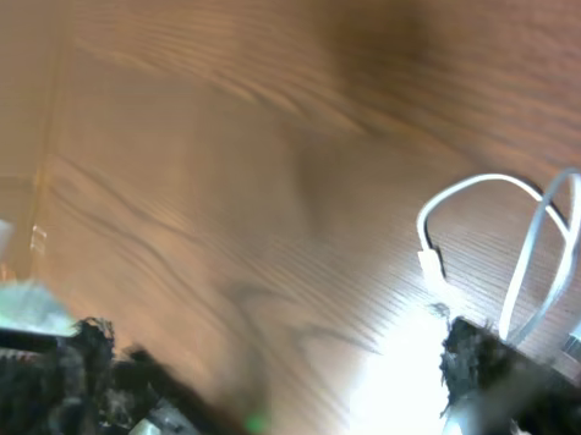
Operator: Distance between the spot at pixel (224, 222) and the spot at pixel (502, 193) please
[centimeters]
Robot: 28.4 cm
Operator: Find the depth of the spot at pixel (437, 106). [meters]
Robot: 0.326 m
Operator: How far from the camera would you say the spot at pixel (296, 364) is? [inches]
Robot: 16.3 in
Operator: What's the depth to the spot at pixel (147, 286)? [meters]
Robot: 0.551 m
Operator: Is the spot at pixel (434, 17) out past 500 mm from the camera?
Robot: No
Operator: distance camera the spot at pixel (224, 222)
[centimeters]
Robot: 46.1 cm
